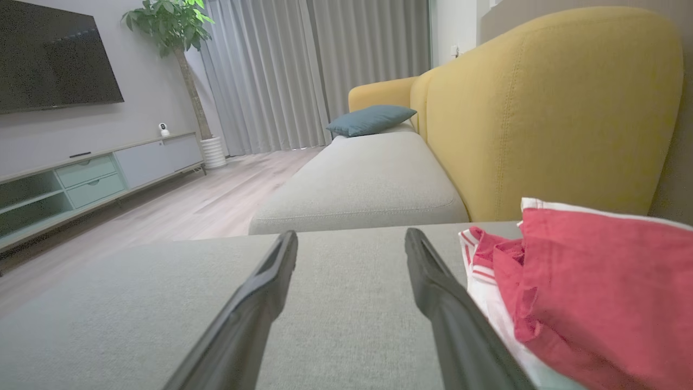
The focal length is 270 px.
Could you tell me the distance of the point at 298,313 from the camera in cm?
27.1

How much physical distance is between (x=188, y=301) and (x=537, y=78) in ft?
1.999

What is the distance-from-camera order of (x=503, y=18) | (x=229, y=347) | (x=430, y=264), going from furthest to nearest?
(x=503, y=18) → (x=430, y=264) → (x=229, y=347)

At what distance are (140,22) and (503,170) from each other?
144.60 inches

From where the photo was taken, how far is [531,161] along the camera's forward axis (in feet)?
1.562

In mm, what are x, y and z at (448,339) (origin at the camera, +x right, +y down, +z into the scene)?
(26, 37, 65)

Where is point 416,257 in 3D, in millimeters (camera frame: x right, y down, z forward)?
(24, 22, 91)

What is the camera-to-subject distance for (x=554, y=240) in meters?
0.208

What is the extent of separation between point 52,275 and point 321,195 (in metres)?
1.610

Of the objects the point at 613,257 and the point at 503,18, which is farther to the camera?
the point at 503,18

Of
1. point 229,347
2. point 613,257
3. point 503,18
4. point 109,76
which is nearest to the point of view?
point 229,347

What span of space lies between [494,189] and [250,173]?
265.0 centimetres

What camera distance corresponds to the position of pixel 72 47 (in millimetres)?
2088

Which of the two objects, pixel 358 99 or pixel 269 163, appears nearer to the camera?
pixel 358 99

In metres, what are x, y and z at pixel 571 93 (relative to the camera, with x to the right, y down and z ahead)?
(0.359, -0.163, 0.428)

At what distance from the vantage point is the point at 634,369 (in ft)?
0.439

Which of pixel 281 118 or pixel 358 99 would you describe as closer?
pixel 358 99

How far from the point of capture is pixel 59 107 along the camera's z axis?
195.4cm

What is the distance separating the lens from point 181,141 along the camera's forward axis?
280.5 cm

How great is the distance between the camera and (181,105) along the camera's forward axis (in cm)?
325.5

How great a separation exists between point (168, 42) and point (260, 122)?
53.83 inches

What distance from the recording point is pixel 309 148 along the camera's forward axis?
3.961 meters

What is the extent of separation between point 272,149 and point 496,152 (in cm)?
390.2
